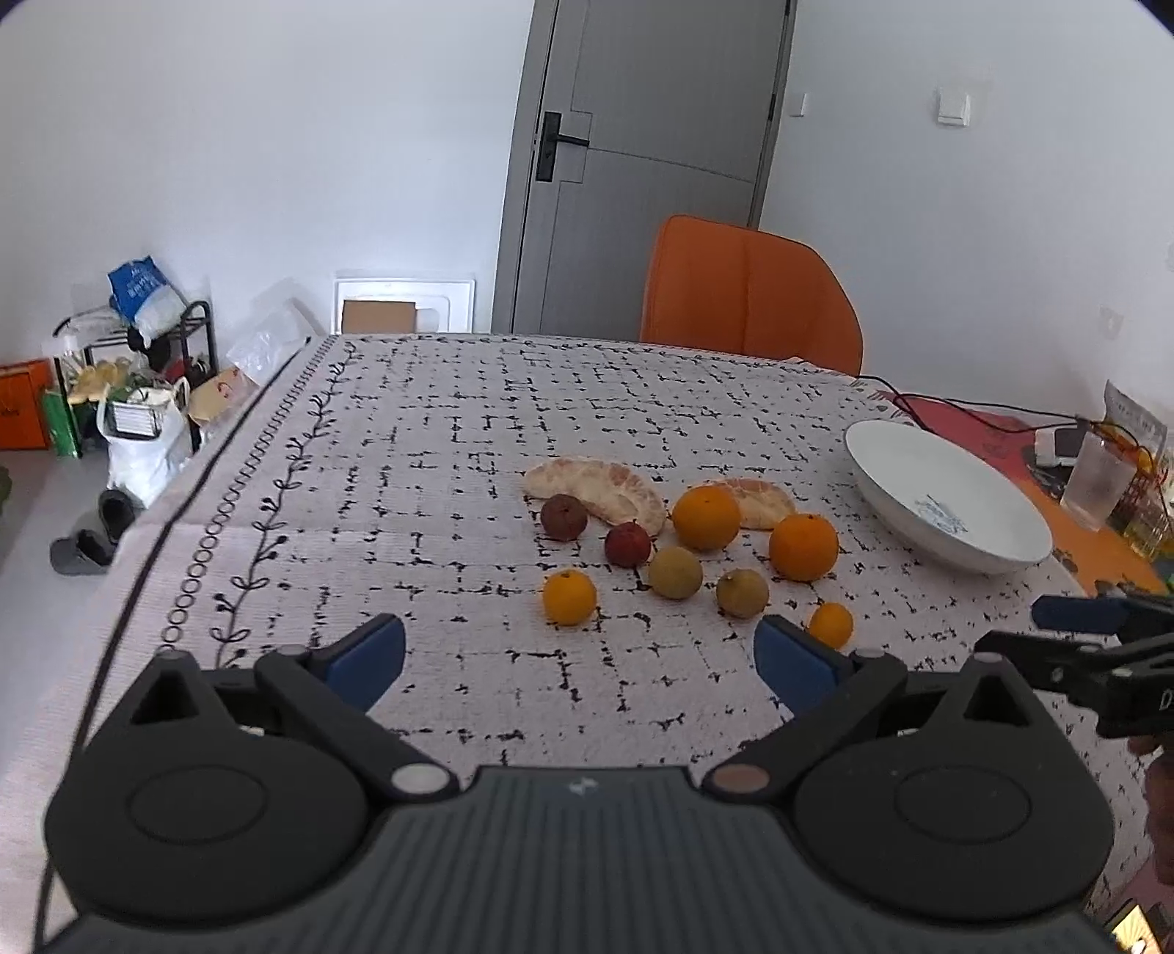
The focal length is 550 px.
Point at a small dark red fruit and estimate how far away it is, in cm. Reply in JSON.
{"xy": [564, 518], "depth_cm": 29.5}
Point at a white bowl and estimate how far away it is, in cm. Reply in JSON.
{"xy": [931, 492], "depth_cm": 41.3}
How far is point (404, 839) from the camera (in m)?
0.047
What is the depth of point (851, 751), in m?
0.061
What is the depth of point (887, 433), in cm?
43.6
